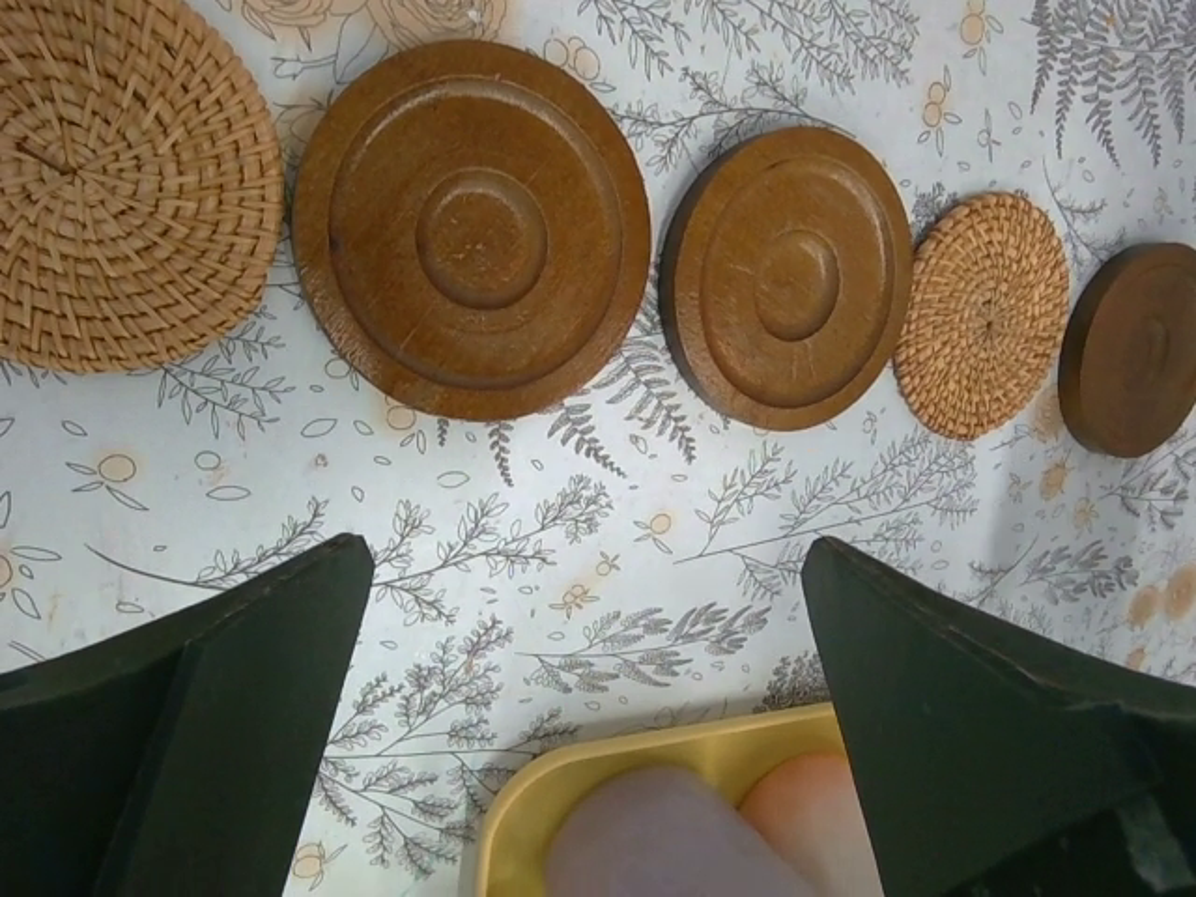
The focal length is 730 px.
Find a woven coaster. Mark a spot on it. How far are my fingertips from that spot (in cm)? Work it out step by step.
Where the fingertips would meet: at (584, 550), depth ≈ 14.9 cm
Woven coaster: at (982, 335), depth ≈ 31.8 cm
Forward = object depth − fingertip depth = 31.8 − 14.9 = 16.9 cm
Right of the fingertips ≈ 17.1 cm
Down from the fingertips ≈ -7.3 cm
Total distance = √(forward² + right² + down²) = √(16.9² + 17.1² + (-7.3)²) = 25.1 cm
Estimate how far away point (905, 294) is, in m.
0.287
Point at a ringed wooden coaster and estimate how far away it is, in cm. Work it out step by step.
Pixel: (1127, 363)
Opposite edges: (1127, 251), (1127, 456)
Span in the image = 456 − 251 = 205 px
Physical span ≈ 10.6 cm
Distance = focal length × physical span / span in the image = 730 × 10.6 / 205 = 37.7 cm
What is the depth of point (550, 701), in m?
0.276
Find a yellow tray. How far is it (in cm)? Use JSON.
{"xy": [729, 752], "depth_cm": 31.6}
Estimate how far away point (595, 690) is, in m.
0.284
